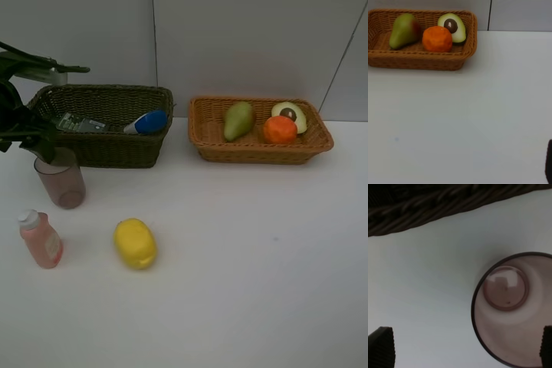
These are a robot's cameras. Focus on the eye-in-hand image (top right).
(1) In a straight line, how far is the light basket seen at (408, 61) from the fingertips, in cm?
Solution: 43.7 centimeters
